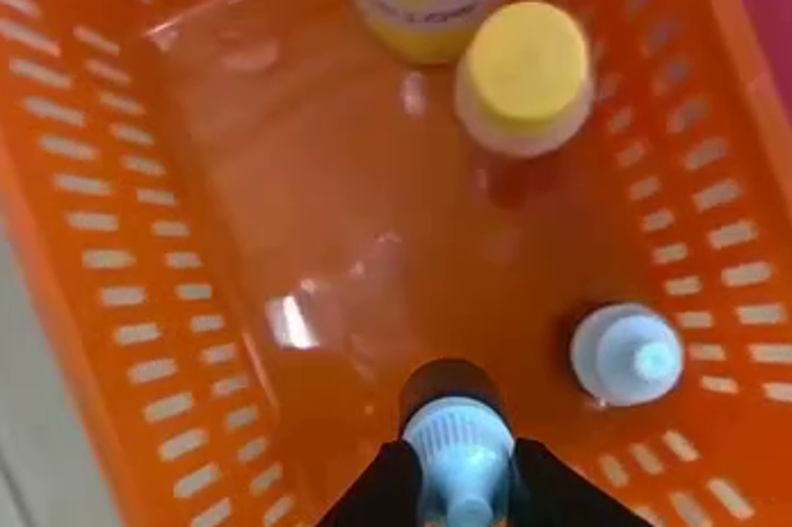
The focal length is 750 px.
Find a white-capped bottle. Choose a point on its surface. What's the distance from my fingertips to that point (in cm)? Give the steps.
Where the fingertips would meet: pixel (481, 486), depth ≈ 10.9 cm
White-capped bottle: pixel (626, 359), depth ≈ 12.3 cm
Forward = object depth - fingertip depth = 12.3 - 10.9 = 1.4 cm
Right of the fingertips ≈ 2.5 cm
Down from the fingertips ≈ -1.9 cm
Straight-line distance = √(forward² + right² + down²) = √(1.4² + 2.5² + (-1.9)²) = 3.4 cm
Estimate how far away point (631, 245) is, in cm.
15.9
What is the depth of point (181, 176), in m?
0.165
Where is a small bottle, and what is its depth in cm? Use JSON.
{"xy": [457, 457], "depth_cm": 10.1}
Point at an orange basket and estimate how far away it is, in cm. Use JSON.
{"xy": [46, 247], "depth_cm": 11.6}
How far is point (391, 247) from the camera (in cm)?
16.6
